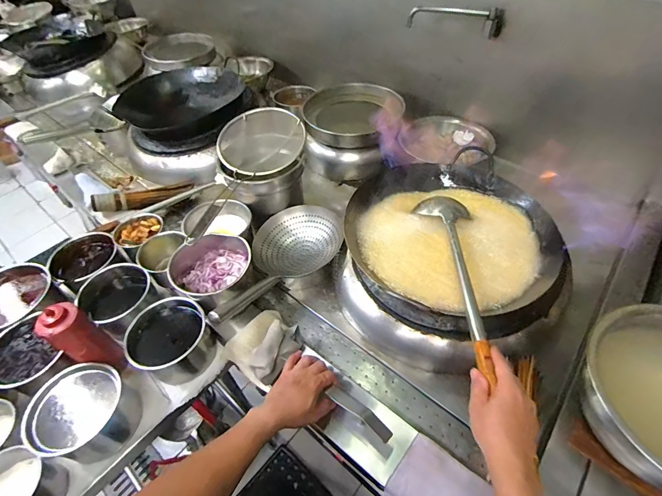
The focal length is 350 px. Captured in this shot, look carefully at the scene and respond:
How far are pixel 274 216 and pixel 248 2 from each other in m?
1.247

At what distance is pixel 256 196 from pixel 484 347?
0.666 meters

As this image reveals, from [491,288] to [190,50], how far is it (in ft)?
5.757

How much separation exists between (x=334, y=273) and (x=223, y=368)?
0.333m

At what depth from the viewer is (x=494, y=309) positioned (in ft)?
2.070

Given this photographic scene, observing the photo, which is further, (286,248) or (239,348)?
(286,248)

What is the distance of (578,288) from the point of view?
0.867 m

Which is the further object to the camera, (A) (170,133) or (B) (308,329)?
(A) (170,133)

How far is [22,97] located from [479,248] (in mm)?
2202

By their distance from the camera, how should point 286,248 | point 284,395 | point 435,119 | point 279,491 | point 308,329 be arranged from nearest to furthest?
1. point 284,395
2. point 308,329
3. point 286,248
4. point 435,119
5. point 279,491

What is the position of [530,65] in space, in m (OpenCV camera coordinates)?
(0.629, -0.578, 1.104)

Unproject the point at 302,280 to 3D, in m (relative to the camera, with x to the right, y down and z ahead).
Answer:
(-0.074, 0.086, 0.912)

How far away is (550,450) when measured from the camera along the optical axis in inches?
23.64

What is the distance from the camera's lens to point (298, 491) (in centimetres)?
130.0

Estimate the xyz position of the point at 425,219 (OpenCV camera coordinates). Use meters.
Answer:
(0.209, -0.062, 0.771)

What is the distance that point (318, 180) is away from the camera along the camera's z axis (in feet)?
3.974

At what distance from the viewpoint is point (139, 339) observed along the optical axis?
0.739 m

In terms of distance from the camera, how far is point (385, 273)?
2.331ft

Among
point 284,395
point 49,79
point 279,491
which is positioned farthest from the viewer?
point 49,79

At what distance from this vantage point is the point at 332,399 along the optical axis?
0.609 meters

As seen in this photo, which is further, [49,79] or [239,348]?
[49,79]

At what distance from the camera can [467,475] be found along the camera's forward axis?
562mm

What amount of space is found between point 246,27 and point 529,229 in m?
1.635
